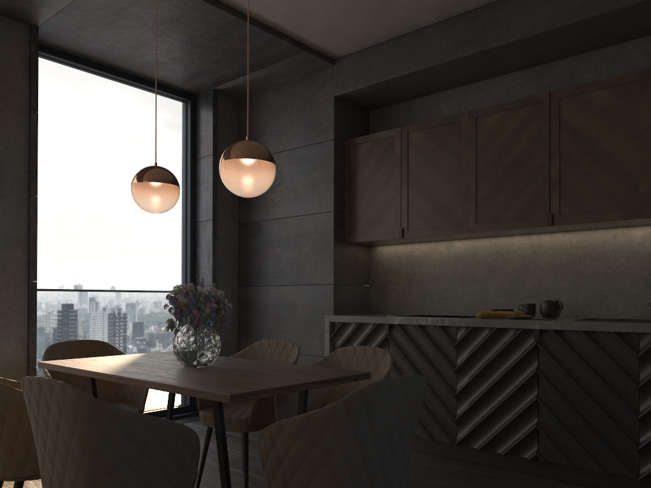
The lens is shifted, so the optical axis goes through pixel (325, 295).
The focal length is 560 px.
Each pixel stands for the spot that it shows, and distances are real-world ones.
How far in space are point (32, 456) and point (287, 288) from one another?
300 cm

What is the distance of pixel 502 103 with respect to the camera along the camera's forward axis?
3815mm

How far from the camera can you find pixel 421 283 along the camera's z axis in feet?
15.2

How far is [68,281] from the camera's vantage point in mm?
4422

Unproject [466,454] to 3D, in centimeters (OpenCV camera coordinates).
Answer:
(94, 106, 374)

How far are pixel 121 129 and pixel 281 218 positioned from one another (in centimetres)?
154

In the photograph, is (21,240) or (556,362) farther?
(21,240)

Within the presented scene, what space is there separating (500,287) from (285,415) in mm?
2152

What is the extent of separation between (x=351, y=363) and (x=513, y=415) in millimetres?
1250

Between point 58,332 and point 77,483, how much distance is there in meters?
2.97

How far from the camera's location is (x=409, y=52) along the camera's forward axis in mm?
4144

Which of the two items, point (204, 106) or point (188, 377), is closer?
point (188, 377)

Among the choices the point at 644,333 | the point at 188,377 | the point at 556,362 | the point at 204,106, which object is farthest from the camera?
the point at 204,106

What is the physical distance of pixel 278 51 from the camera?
4365mm

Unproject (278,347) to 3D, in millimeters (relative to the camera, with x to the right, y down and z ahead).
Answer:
(-280, 314, 3365)

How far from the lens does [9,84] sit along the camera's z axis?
3.85 m

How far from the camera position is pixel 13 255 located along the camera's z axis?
387 cm

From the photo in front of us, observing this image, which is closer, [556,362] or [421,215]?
[556,362]

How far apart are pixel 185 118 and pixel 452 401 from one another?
3534 millimetres

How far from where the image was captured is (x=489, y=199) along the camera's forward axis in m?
3.88

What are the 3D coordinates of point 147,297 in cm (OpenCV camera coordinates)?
(-157, 1, 494)

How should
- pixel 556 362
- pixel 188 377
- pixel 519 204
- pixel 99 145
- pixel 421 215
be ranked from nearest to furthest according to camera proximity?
1. pixel 188 377
2. pixel 556 362
3. pixel 519 204
4. pixel 421 215
5. pixel 99 145

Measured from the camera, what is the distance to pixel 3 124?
3.82 m
